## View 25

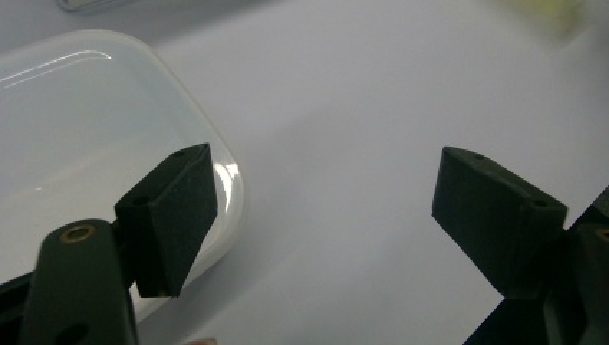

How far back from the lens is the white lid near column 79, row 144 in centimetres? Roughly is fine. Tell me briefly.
Close to 17 cm.
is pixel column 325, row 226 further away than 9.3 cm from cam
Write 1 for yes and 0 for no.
1
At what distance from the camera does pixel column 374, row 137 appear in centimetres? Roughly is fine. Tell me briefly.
Estimated at 22 cm.
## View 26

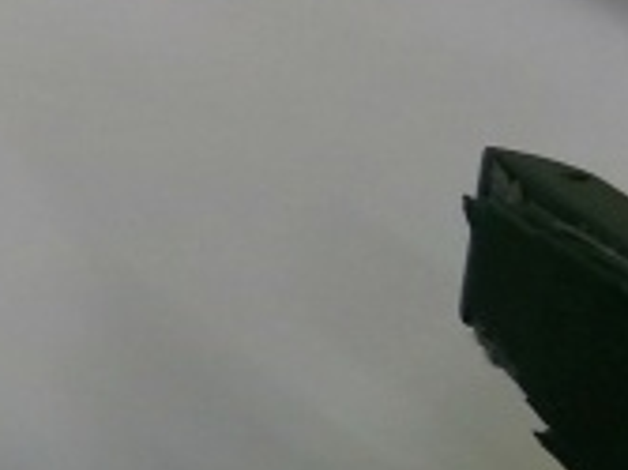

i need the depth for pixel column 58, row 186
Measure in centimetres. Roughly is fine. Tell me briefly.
20 cm, roughly.
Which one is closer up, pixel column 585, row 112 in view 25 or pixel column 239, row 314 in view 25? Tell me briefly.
pixel column 239, row 314 in view 25
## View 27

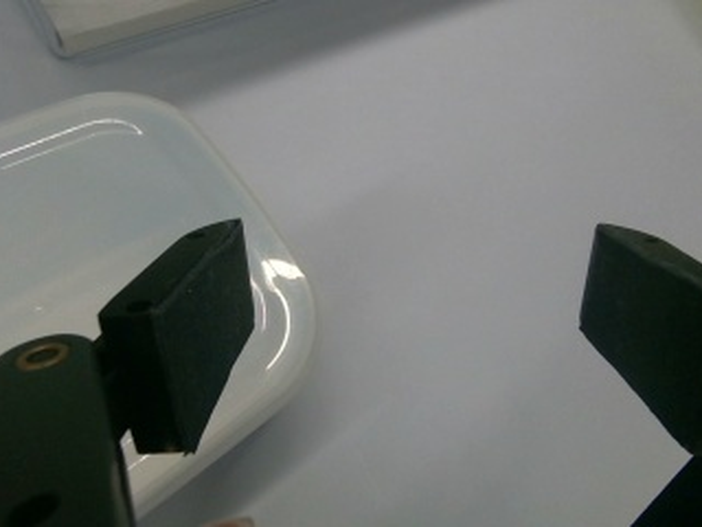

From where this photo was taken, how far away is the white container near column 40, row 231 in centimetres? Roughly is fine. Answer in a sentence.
I'd estimate 20 cm.
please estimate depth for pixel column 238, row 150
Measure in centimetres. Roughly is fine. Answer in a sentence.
I'd estimate 23 cm.
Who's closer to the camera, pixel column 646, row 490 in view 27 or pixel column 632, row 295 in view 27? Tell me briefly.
Pixel column 632, row 295 in view 27.
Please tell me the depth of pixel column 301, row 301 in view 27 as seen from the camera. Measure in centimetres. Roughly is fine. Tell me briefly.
About 20 cm.
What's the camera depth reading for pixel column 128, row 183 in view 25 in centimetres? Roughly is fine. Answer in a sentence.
It's about 17 cm away.
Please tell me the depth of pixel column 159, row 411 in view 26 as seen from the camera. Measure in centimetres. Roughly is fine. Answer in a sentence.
It's 18 cm away.
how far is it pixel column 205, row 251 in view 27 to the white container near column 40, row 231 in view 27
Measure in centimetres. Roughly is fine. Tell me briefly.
Roughly 14 cm in a straight line.
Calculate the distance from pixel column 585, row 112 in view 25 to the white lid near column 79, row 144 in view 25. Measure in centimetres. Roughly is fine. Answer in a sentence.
They're about 39 cm apart.
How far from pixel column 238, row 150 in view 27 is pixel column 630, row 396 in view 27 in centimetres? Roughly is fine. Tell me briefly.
About 22 cm.
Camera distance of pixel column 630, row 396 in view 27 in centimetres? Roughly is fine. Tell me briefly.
Somewhere near 21 cm.
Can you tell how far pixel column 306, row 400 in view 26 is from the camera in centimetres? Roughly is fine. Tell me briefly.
Maybe 19 cm.
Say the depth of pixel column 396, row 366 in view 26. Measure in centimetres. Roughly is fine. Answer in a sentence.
Its depth is about 19 cm.
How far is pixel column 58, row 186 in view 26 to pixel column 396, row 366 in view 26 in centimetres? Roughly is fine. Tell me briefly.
Estimated: 9 cm.
